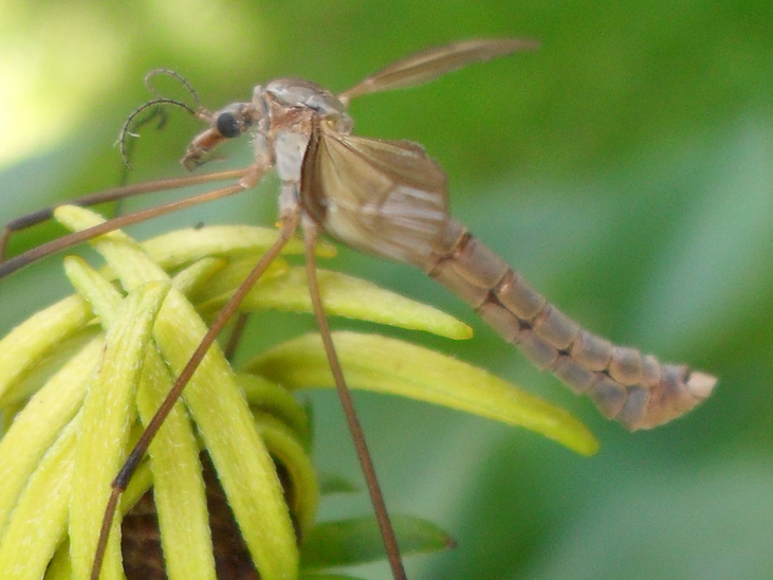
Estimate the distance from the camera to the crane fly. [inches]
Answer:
3.2
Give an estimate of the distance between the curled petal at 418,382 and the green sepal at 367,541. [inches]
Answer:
0.3
